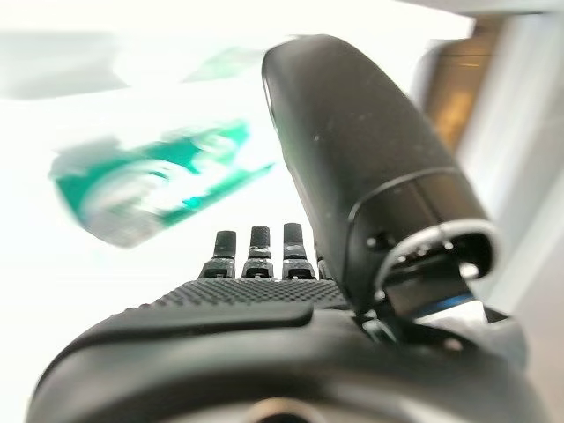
Q1. depth from camera for pixel (413, 222)
In cm, please. Just the number.
A1. 5

Q2. From this vantage point, how far off is pixel (414, 230), in cm? Just the number.
A2. 5

